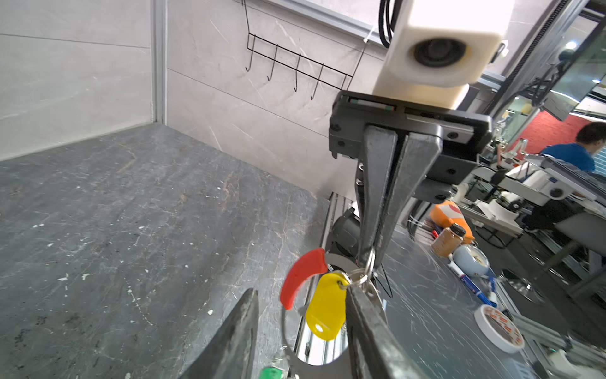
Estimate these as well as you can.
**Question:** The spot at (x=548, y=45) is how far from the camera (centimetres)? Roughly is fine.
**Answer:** about 48 centimetres

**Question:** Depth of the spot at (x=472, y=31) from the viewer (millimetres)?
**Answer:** about 70 millimetres

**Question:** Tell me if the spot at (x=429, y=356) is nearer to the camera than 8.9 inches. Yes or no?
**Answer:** no

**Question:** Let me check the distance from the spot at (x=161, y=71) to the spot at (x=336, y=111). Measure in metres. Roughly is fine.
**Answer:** about 0.87 metres

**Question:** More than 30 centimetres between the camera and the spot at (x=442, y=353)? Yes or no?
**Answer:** yes

